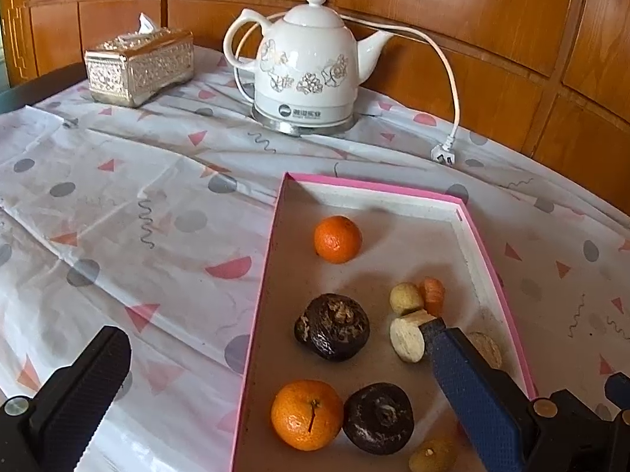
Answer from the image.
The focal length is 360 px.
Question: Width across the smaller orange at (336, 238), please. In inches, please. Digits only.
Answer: 1.5

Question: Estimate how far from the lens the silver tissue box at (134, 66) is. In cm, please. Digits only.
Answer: 48.9

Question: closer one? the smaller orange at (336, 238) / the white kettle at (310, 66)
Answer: smaller orange

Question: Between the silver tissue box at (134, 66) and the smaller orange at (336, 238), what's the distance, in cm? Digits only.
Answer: 42.5

